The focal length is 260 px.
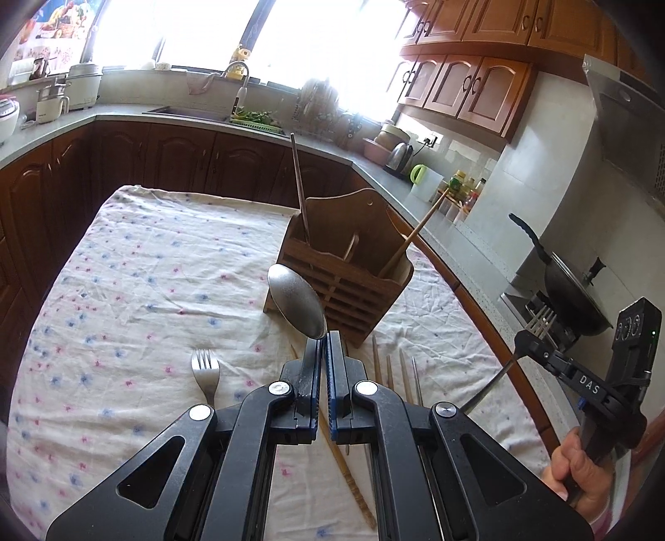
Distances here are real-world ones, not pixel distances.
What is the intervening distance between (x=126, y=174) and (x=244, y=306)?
1.244 metres

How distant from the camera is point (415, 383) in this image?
0.324m

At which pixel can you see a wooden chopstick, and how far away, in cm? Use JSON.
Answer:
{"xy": [411, 237], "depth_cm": 31.1}

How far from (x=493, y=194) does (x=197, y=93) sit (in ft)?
5.744

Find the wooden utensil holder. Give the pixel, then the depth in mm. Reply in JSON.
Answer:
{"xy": [344, 278], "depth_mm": 284}

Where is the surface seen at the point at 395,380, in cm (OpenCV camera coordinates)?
(10.3, 14.6, 31.8)

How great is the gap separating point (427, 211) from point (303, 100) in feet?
3.364

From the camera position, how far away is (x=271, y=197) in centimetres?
131.4

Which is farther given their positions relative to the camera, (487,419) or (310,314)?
(487,419)

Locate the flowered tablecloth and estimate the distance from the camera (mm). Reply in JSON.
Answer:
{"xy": [145, 291], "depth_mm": 270}

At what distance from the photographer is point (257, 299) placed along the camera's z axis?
0.345m

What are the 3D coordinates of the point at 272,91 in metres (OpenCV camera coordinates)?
(-0.309, -1.182, 1.347)

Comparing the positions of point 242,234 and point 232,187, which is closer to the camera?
point 242,234

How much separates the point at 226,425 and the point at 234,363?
208 millimetres

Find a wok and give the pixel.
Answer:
(573, 299)

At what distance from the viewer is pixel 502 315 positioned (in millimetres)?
487

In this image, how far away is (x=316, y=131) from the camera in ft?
4.841

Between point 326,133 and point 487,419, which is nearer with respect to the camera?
point 487,419

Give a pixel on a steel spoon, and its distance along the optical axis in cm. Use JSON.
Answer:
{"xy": [297, 301], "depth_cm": 10.8}

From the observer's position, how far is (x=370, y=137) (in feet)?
5.336

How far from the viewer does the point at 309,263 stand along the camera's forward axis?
0.924ft

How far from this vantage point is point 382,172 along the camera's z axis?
52.35 inches
